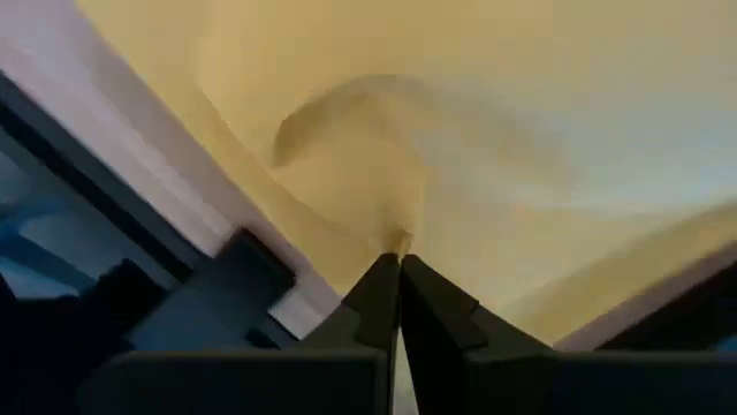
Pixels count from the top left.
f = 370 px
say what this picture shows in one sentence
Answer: a blurry close-up of a dark gripper with its tips over a creased, pale yellow sheet-like surface, with dark objects off to the lower left.
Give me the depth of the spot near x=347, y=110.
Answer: Close to 0.117m.
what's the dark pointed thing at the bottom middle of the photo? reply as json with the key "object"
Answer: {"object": "gripper"}
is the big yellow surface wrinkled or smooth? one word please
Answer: wrinkled
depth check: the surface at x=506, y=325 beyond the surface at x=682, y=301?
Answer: no
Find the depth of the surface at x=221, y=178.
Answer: The depth is 0.125m.
